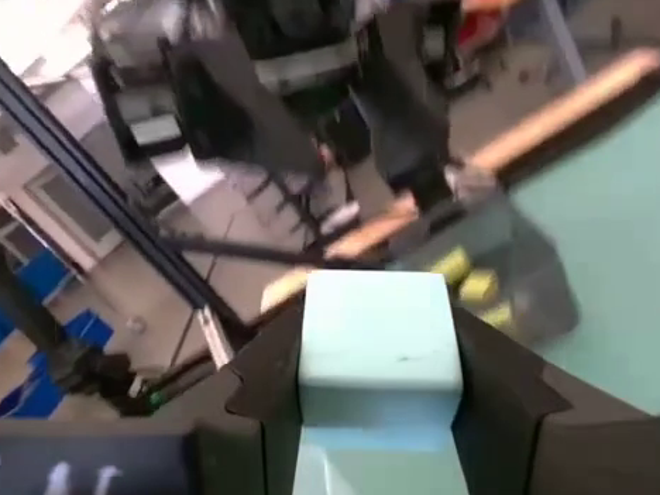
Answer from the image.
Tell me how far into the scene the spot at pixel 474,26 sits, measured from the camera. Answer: 366.8cm
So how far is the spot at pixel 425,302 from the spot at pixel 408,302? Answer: 0.3cm
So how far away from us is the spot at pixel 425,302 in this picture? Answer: 9.3cm
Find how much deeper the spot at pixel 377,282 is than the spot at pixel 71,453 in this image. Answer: 6.2cm
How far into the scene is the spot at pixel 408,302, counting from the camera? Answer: 9.3cm
